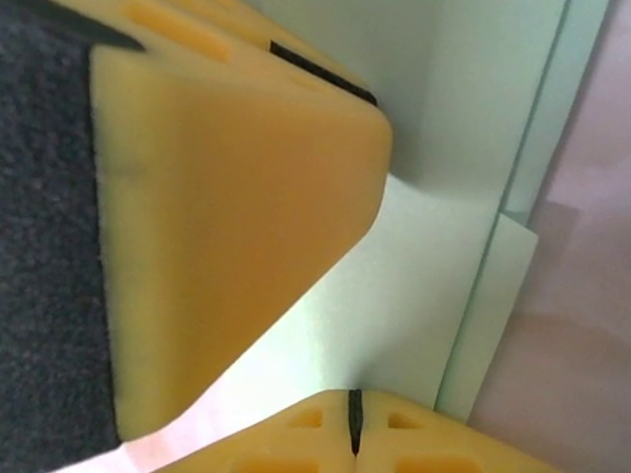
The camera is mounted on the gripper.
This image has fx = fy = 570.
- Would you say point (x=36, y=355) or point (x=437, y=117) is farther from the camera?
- point (x=437, y=117)
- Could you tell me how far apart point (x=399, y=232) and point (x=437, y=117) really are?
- 1.8cm
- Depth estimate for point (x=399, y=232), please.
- 8.1cm
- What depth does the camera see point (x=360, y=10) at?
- 7.5cm
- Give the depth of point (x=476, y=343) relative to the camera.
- 7.8cm
